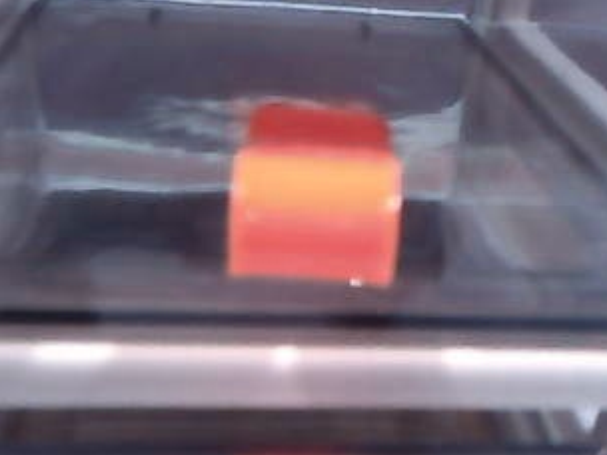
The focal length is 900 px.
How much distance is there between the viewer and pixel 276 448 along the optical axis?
0.12 metres

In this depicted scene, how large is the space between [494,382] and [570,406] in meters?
0.01

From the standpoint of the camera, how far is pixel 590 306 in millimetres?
110

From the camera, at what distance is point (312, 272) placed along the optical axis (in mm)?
98

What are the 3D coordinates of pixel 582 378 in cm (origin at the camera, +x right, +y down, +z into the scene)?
(3.4, 1.8, 10.8)

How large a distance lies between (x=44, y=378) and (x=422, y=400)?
4.4 cm

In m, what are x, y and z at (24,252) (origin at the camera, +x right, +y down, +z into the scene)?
(-0.033, 0.003, 0.107)

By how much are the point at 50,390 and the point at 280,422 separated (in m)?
0.03

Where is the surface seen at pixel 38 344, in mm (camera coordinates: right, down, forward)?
(-30, 13, 102)

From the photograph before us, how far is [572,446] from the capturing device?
0.402 ft

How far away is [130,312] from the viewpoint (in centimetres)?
10.5

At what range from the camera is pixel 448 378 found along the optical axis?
106mm

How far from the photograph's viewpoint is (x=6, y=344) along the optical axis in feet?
0.33

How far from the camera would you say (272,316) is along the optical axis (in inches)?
4.20

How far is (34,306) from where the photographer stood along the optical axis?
0.10 m
